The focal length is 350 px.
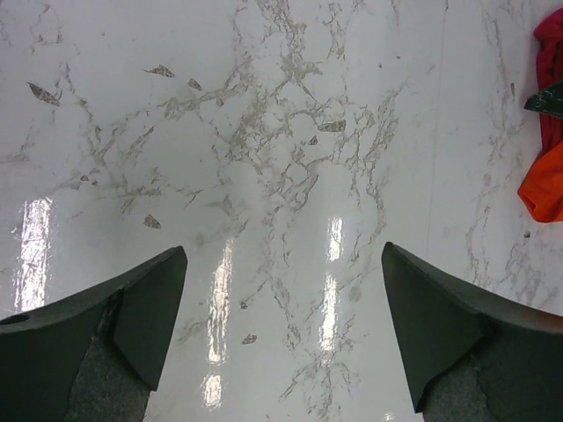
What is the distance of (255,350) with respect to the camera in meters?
0.242

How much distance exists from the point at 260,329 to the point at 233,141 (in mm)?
131

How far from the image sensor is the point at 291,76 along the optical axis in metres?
0.247

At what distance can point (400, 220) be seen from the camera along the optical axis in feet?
0.982

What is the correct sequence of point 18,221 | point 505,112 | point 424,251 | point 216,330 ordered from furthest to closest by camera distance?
point 505,112 → point 424,251 → point 216,330 → point 18,221

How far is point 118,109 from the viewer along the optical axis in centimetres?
19.8

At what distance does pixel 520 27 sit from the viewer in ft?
1.207

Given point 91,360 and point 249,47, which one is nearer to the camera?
point 91,360

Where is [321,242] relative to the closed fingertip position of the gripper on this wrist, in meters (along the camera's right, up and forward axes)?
(0.028, -0.004, 0.114)

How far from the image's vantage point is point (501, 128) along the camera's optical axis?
1.180ft

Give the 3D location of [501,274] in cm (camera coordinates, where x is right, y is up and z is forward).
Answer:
(23.3, -6.7, 36.9)

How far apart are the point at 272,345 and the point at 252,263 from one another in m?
0.063

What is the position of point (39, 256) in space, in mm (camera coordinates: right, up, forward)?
(-133, -23, 183)

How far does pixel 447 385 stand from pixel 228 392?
0.183 metres

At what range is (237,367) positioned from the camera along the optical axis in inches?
9.30

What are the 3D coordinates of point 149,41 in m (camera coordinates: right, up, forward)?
(-0.082, 0.102, 0.204)

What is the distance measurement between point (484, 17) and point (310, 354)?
361 millimetres

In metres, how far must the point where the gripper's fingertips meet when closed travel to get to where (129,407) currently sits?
0.077

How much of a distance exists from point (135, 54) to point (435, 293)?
7.99 inches

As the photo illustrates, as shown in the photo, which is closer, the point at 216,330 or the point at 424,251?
the point at 216,330

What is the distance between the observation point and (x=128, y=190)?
0.202m

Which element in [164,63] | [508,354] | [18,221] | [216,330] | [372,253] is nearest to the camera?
[508,354]

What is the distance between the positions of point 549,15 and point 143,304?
0.514 meters

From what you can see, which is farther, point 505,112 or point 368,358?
point 505,112

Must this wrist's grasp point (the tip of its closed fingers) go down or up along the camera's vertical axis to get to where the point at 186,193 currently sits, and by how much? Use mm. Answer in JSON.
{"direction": "up", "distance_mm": 30}

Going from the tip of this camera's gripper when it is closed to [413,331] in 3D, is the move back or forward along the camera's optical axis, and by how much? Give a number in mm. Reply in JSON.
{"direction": "back", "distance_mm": 37}

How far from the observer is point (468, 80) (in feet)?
1.092
